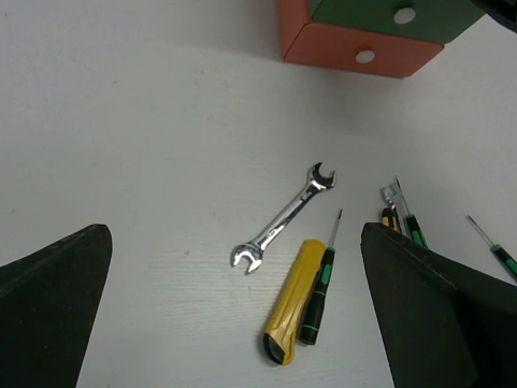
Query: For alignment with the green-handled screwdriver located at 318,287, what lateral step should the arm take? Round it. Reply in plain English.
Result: Maybe 7 cm to the right.
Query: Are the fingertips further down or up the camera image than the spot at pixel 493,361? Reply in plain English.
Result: In the camera image, the fingertips appear further up.
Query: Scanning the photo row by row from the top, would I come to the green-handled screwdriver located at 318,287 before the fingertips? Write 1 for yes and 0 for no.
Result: 0.
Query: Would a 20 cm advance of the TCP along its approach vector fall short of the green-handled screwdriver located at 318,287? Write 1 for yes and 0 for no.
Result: 0
